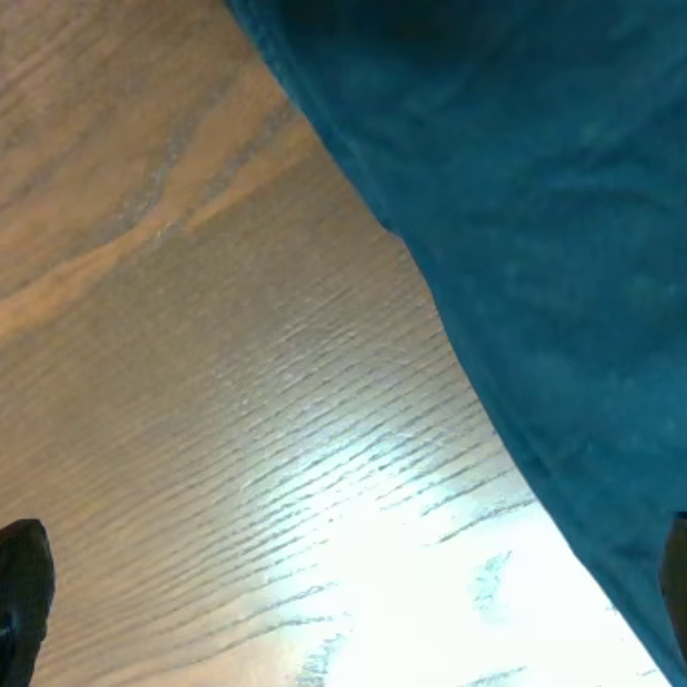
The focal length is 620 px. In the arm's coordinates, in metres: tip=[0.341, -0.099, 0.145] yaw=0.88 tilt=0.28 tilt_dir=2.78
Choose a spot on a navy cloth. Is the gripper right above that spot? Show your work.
Navy cloth: pixel (659, 172)
Spot straight below the gripper: (389, 365)
Offset right in the image ≈ 0.096 m
Offset up in the image ≈ 0.074 m
Image right, in the arm's axes = (cos(yaw), sin(yaw)) = (cos(0.88), sin(0.88)) = (0.637, 0.771)
Image up, in the arm's axes = (-sin(yaw), cos(yaw)) = (-0.771, 0.637)
Move = offset right · image right + offset up · image up = 0.096 · (0.637, 0.771) + 0.074 · (-0.771, 0.637) = (0.004, 0.121) m
Goal = tip + move = (0.341, -0.099) + (0.004, 0.121) = (0.345, 0.022) m
Length of the move = √(0.004² + 0.121²) = 0.121 m
Lined up (within 0.02 m)? 0.121 ≥ 0.02, so no
